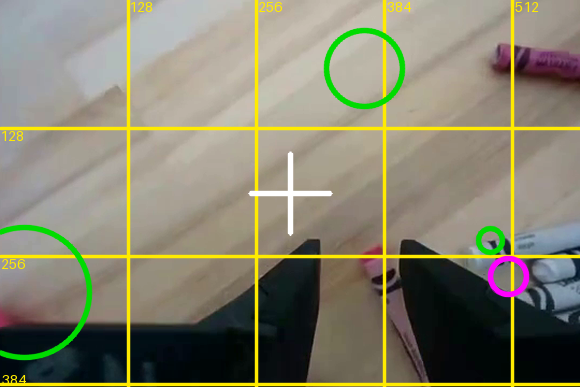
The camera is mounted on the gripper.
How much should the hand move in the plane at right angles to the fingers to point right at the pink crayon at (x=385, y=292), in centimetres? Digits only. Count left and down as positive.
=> (-0.8, +1.5)
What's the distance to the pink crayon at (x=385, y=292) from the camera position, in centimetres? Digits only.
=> 11.8
